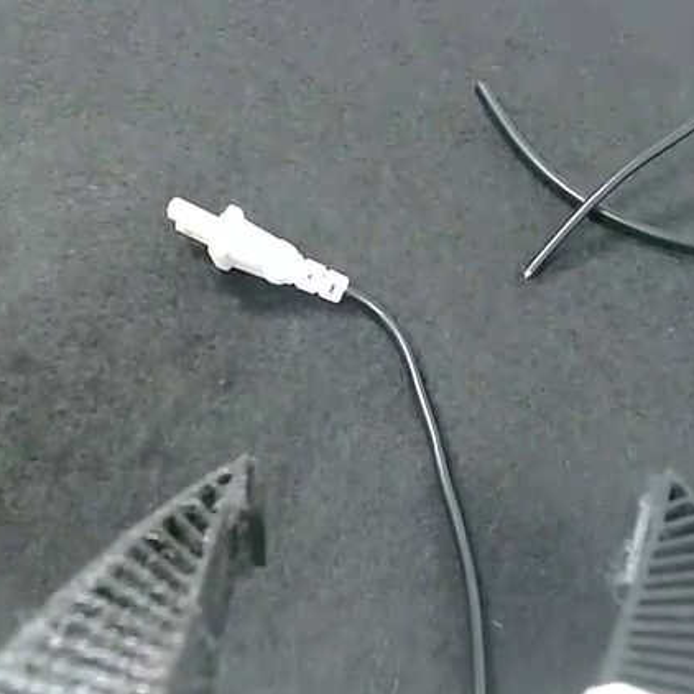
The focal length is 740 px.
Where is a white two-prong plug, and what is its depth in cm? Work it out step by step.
Position in the image: (240, 245)
Opposite edges: (171, 200), (326, 300)
Apparent span = √((326 - 171)² + (300 - 200)²) = 184 px
True span ≈ 5.1 cm
Distance from the camera = focal length · true span / apparent span = 740 · 5.1 / 184 = 20.5 cm
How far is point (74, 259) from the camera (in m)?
0.227
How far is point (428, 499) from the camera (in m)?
0.192
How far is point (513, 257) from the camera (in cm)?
22.0
